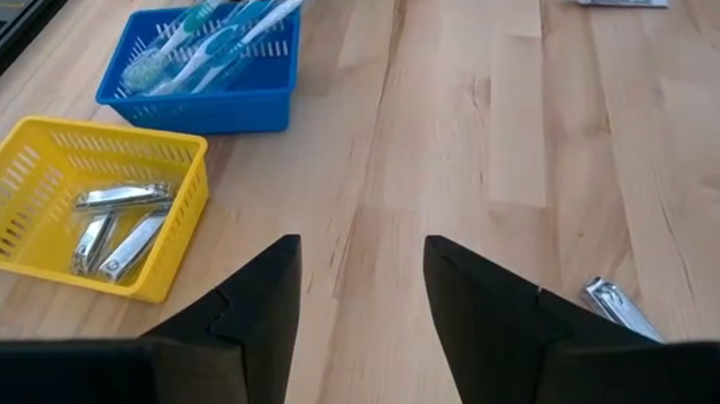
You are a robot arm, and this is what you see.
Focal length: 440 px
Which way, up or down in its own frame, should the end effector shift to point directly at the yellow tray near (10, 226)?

Down

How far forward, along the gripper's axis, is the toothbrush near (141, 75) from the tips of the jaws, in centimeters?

Approx. 25.3 centimeters

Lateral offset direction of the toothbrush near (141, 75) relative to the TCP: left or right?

Left

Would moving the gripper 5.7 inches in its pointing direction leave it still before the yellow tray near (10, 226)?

Yes

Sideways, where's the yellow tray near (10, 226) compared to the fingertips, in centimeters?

Left: 24.1 centimeters

